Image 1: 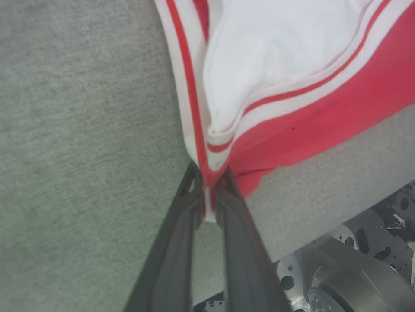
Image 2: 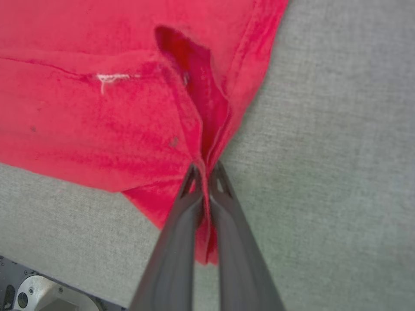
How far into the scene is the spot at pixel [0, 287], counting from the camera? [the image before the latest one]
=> Its depth is about 101mm.
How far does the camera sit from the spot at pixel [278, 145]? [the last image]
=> Depth: 113mm.
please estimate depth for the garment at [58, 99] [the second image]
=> The garment at [58, 99] sits about 127mm away.
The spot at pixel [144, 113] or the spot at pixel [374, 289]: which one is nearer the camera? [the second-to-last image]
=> Pretty sure it's the spot at pixel [144, 113].
